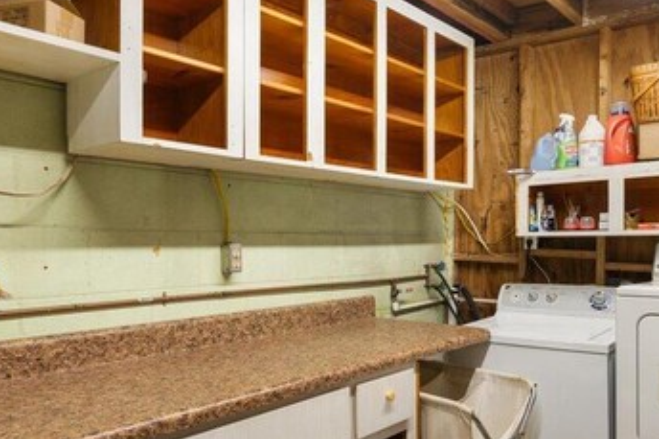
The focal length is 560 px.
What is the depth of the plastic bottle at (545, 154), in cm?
284.0
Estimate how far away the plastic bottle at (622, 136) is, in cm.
256.2
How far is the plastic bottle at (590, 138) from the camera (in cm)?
263.9
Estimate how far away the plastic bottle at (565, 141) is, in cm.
275.9
